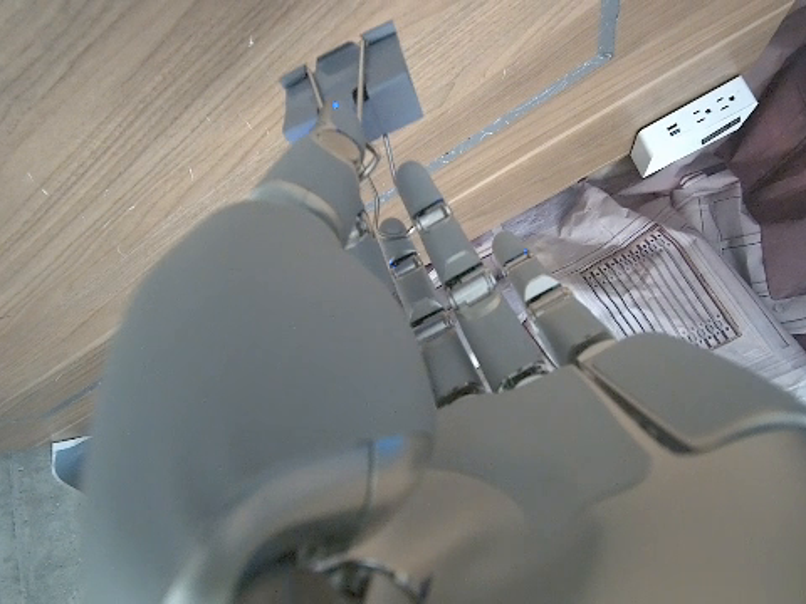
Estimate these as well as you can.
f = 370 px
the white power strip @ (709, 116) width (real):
62 mm
